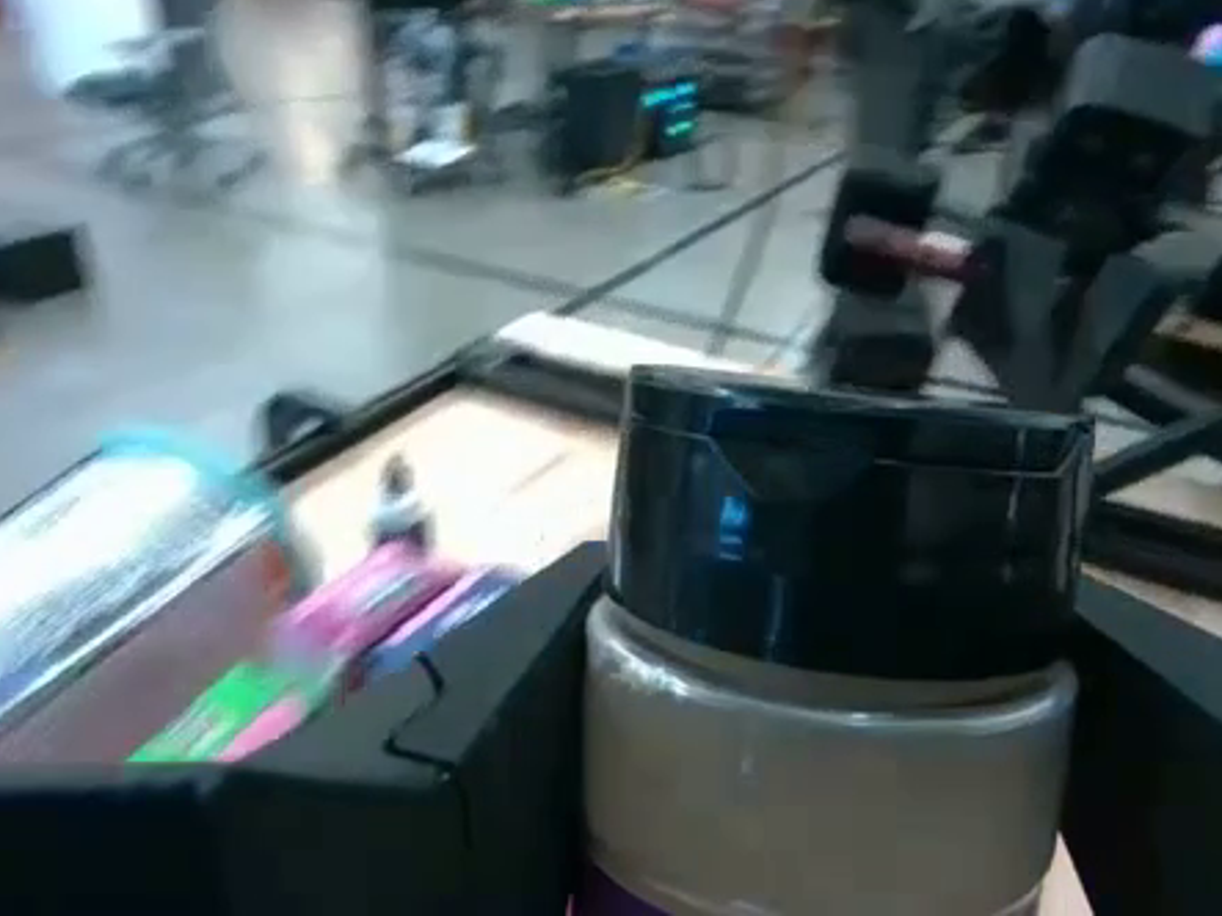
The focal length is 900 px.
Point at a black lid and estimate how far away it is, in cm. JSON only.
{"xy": [845, 533], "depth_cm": 7.2}
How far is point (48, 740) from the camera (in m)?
0.370
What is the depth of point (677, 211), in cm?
446.4
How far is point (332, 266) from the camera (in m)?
3.411
